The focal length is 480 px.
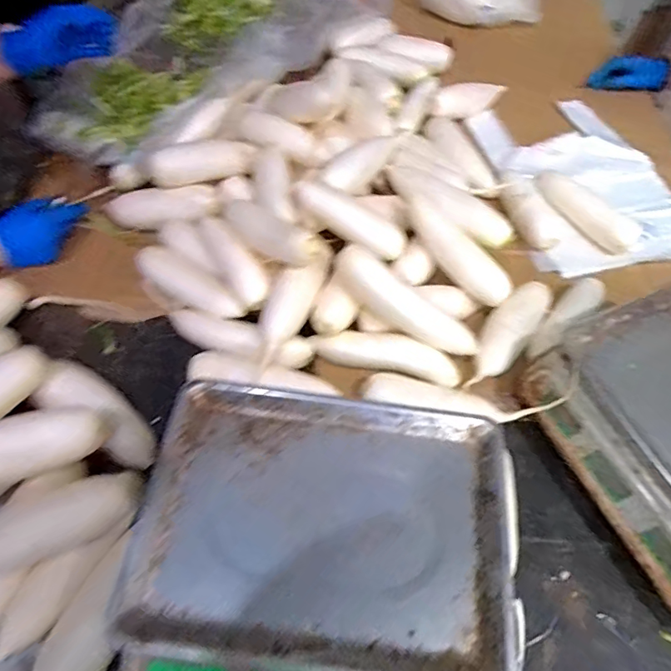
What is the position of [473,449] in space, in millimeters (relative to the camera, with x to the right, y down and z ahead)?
(143, 118, 498)

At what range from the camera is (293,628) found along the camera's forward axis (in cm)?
39.4

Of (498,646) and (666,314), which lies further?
(666,314)

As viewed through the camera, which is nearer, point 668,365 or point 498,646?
point 498,646

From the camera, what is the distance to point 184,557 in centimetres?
41.1

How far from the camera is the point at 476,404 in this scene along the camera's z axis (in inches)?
23.60

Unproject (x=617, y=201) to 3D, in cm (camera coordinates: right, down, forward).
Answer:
(51.5, -24.4, 87.9)

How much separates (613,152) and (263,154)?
2.018ft

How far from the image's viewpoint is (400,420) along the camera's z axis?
501 mm

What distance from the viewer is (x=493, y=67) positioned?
1045mm

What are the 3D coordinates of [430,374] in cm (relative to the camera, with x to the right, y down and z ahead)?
(13.2, 5.4, 66.8)

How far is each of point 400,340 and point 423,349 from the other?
0.115 ft

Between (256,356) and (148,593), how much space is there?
0.907 ft

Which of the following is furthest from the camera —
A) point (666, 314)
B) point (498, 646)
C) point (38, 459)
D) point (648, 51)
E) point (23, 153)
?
point (648, 51)

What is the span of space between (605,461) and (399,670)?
322mm

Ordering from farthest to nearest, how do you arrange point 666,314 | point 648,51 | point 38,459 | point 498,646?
point 648,51 → point 666,314 → point 38,459 → point 498,646

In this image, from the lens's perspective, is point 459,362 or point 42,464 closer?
point 42,464

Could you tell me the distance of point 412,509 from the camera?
0.46 meters

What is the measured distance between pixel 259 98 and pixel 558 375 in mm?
622

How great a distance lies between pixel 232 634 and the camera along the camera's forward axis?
0.39 metres

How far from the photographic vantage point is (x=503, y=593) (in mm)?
420

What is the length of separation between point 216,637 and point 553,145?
2.928 ft

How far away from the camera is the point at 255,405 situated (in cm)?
48.8
